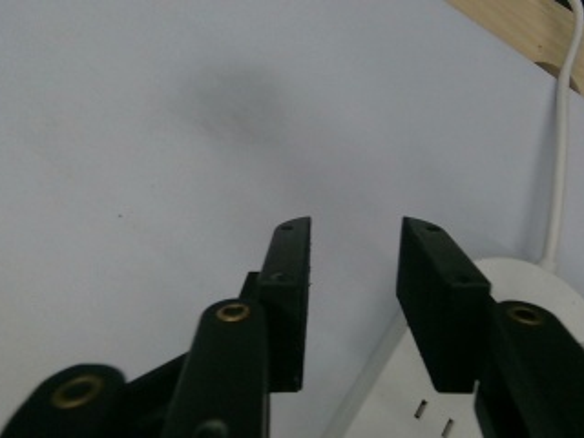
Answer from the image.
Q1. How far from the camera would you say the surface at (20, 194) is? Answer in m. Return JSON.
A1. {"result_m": 0.204}

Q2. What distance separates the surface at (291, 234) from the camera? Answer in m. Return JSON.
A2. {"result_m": 0.095}

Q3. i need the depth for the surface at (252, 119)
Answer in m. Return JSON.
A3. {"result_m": 0.227}

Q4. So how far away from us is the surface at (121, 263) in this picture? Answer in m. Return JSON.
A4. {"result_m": 0.197}

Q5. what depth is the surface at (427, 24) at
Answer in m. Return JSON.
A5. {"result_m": 0.260}

